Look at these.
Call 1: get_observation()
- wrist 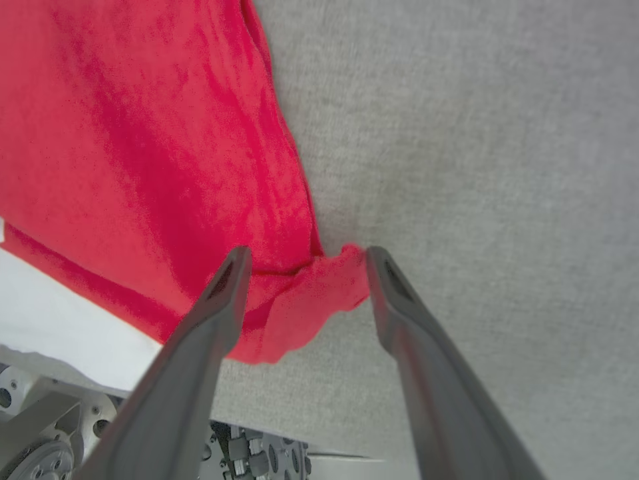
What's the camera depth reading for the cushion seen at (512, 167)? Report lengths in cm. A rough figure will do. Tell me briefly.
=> Approximately 13 cm.
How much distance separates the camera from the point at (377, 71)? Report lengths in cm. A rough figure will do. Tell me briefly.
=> Estimated at 13 cm.
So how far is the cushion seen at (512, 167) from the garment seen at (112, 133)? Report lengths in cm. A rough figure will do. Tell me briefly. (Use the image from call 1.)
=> Straight line: 16 cm.
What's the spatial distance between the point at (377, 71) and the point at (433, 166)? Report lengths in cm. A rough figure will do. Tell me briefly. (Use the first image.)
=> Roughly 4 cm.
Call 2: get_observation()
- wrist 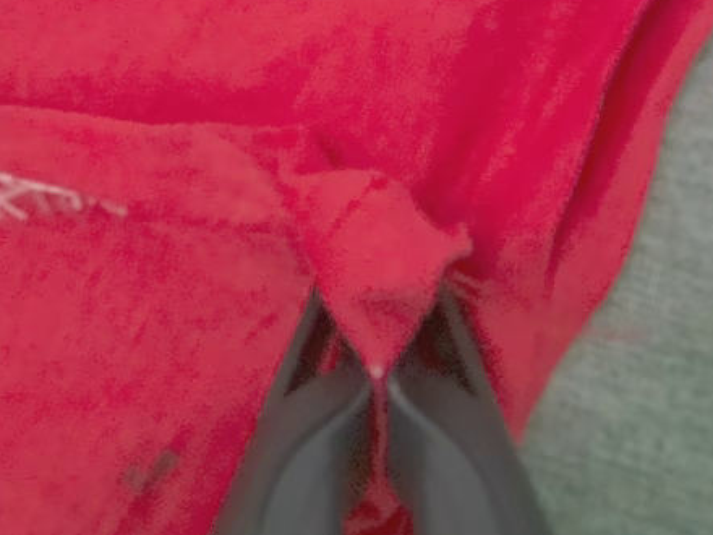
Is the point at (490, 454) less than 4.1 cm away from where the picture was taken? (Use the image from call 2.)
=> No
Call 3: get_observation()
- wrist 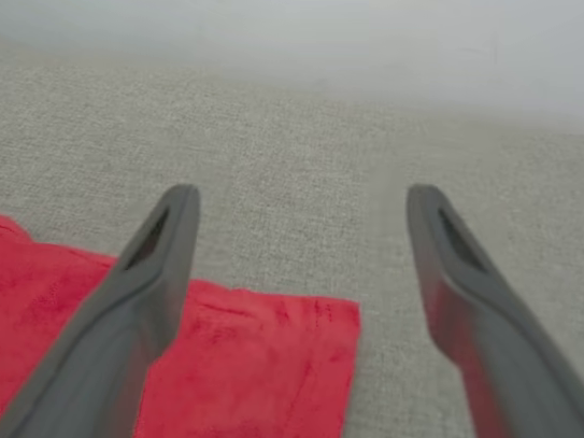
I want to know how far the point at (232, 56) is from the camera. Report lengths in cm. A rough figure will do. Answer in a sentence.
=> It's roughly 50 cm from the lens.
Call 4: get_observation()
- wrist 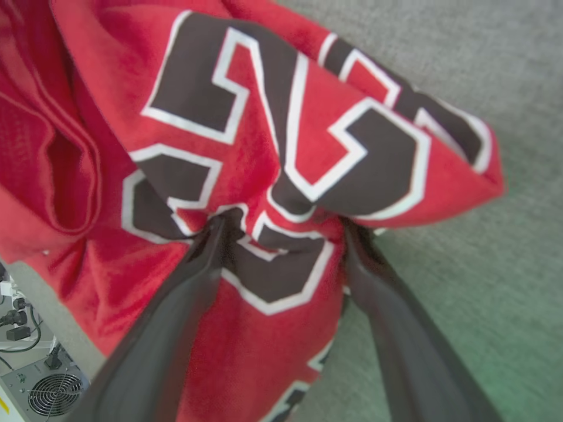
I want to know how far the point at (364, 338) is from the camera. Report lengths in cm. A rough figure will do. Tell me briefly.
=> Somewhere near 9 cm.
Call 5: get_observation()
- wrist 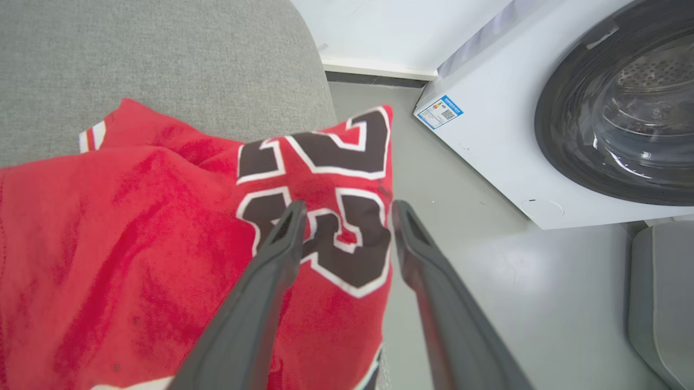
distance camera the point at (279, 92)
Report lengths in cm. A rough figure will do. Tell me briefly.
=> 22 cm.
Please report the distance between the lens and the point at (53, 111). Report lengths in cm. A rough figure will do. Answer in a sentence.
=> The point at (53, 111) sits about 14 cm away.
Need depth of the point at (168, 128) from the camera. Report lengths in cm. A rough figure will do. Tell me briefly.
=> Approximately 15 cm.
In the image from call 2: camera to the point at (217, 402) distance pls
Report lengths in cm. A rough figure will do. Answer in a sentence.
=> The camera is 10 cm from the point at (217, 402).
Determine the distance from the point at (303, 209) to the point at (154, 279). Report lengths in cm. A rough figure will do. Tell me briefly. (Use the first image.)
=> Around 7 cm, point to point.
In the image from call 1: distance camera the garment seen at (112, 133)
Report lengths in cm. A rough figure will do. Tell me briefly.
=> Roughly 13 cm.
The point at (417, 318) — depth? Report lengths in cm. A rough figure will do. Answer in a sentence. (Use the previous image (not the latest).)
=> The depth is 6 cm.
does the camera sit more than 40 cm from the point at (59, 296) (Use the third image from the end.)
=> No
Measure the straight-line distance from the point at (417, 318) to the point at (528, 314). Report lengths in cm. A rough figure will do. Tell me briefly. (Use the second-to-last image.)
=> Close to 3 cm.
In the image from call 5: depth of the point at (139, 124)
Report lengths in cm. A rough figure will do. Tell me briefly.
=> 15 cm from the camera.
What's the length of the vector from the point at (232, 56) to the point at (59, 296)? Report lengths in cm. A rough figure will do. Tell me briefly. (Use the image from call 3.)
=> approx 35 cm
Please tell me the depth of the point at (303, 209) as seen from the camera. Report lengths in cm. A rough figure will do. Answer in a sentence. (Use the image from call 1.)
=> It's roughly 13 cm from the lens.
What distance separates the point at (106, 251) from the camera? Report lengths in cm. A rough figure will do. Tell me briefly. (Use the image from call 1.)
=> 13 cm from the camera.
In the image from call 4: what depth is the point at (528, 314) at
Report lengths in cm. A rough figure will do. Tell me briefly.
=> 7 cm, roughly.
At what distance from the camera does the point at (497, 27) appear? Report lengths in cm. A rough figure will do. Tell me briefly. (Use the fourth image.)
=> Somewhere near 6 cm.
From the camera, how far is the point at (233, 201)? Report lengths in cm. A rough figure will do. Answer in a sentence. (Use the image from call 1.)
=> It's about 13 cm away.
